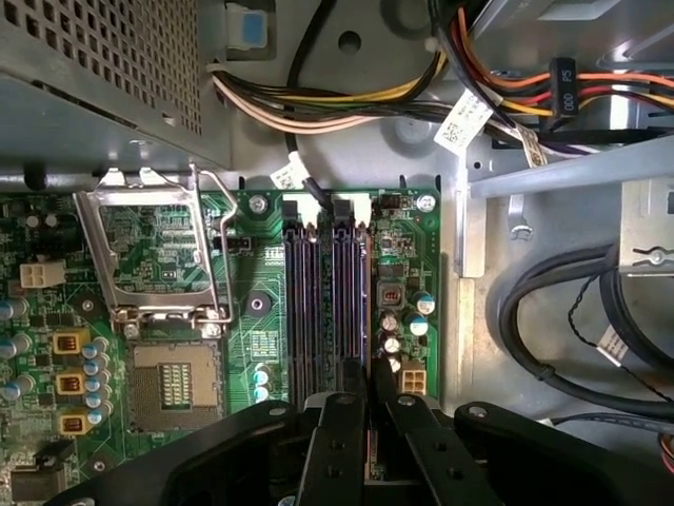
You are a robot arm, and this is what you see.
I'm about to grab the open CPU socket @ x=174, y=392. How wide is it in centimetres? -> 4.0 centimetres
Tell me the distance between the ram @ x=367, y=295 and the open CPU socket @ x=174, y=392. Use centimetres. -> 9.9 centimetres
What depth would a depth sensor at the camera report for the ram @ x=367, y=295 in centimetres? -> 16.4 centimetres
